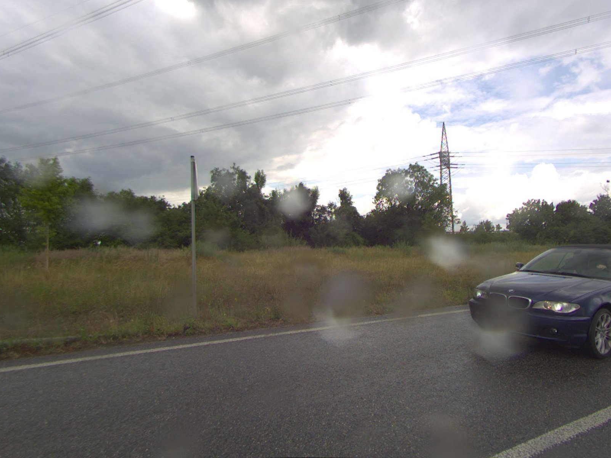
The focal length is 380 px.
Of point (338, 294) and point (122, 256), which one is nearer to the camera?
point (338, 294)

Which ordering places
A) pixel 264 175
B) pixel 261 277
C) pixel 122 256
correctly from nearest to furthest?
1. pixel 261 277
2. pixel 122 256
3. pixel 264 175

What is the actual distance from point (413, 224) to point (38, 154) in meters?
49.2

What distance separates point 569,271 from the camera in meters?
5.23

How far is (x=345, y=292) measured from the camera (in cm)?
1056

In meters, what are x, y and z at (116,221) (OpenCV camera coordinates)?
(-14.99, -0.54, 30.00)

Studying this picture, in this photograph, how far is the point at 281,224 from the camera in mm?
49840

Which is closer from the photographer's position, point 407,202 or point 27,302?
point 27,302

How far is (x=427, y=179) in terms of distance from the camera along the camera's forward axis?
5767cm

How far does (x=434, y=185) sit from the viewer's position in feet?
178

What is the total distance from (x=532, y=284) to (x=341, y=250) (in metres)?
25.6

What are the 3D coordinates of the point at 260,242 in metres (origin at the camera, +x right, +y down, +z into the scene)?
(-4.57, 1.28, 38.05)

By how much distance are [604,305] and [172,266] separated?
56.8ft

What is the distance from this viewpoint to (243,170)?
43.1 m

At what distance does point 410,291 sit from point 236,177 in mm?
40129

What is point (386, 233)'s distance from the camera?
59.0 meters

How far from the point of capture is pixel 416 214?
176 ft

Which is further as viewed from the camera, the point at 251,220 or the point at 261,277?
the point at 251,220

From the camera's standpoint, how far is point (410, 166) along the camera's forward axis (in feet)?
188

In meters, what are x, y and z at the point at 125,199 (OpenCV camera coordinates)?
(-20.07, -3.19, 42.29)

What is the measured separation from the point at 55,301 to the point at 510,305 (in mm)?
9881

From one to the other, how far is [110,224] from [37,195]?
16.6m

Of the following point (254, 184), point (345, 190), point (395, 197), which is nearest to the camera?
point (254, 184)
